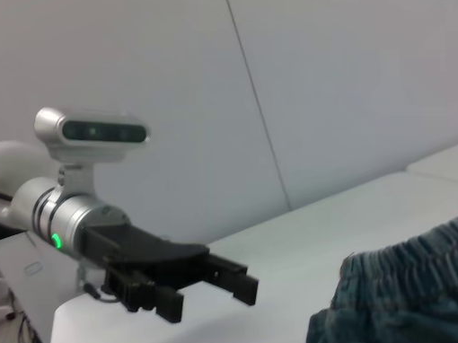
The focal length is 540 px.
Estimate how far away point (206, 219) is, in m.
0.875
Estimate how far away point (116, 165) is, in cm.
81.9
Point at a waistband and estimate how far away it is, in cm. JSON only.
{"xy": [406, 275], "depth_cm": 35.9}
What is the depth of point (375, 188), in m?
0.858
